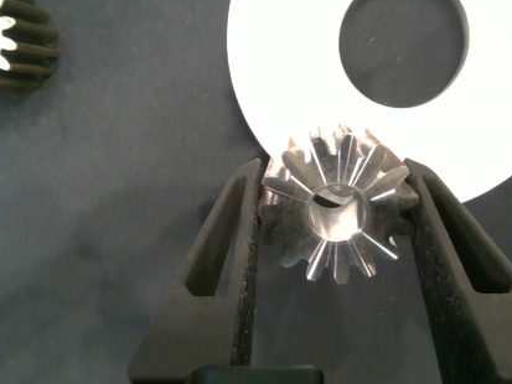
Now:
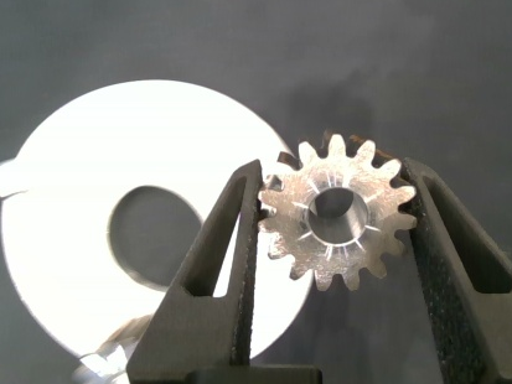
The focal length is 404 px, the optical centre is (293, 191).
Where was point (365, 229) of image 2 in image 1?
moved
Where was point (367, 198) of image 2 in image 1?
moved
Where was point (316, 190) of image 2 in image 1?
moved
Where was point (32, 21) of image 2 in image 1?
out of view
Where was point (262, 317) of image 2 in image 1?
[485, 171]
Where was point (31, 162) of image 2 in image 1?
out of view
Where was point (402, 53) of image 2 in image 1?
out of view
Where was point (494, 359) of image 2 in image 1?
on the gripper
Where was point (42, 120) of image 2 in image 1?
out of view
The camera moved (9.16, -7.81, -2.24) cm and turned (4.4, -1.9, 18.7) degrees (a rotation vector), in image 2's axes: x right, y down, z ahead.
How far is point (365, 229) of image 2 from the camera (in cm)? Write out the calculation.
Same point in image 1: it moved, so can't triangulate
Estimated depth ≈ 10.3 cm
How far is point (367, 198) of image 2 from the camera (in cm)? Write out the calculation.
Same point in image 1: it moved, so can't triangulate
Estimated depth ≈ 10.2 cm
